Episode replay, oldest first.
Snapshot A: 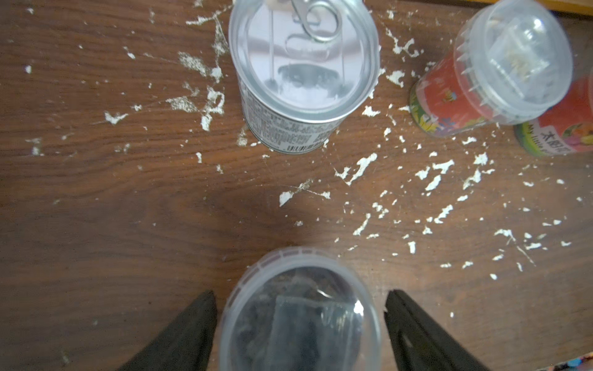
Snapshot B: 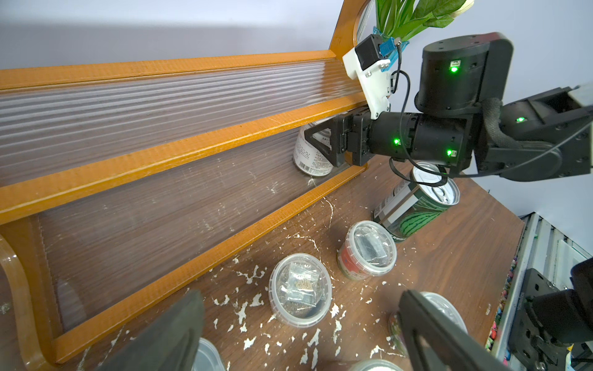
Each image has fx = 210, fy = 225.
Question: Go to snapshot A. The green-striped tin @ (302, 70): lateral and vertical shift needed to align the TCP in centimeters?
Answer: right 0.1 centimeters; up 8.8 centimeters

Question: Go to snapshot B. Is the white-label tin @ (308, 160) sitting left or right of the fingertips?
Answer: right

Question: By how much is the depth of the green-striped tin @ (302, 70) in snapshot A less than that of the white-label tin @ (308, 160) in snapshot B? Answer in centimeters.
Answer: 26.2 centimeters

